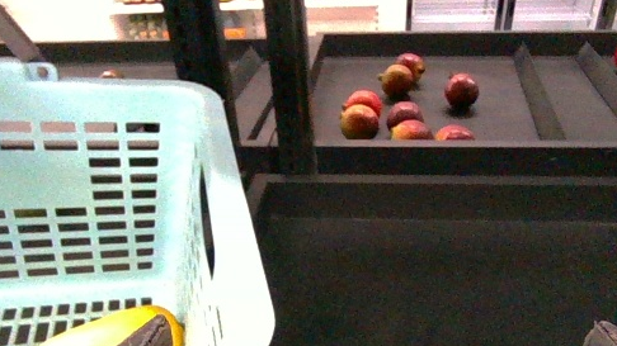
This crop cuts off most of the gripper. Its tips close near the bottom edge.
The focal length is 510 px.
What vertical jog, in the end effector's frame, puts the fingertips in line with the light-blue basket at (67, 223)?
13.3 centimeters down
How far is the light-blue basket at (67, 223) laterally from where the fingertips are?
22.7 centimeters left
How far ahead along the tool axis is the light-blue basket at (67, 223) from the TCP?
27.4 centimeters
